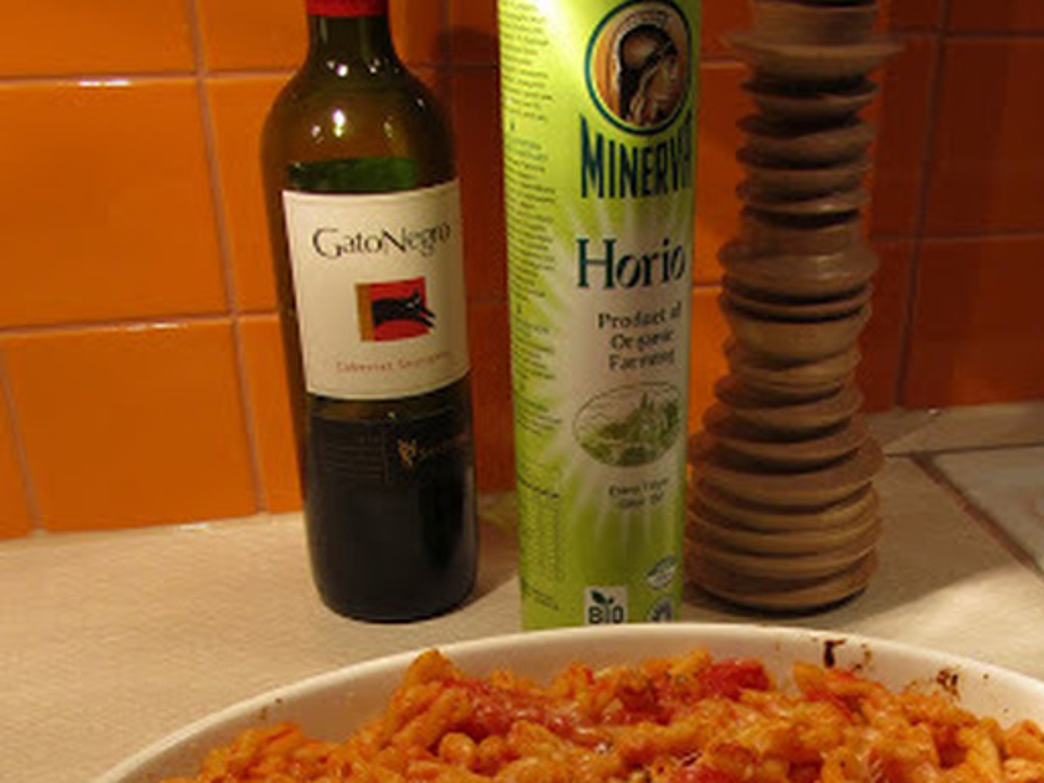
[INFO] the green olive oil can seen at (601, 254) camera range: 92.2 centimetres
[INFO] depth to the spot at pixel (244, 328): 109.5 centimetres
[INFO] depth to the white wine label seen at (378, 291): 95.3 centimetres
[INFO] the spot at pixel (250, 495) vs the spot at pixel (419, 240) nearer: the spot at pixel (419, 240)
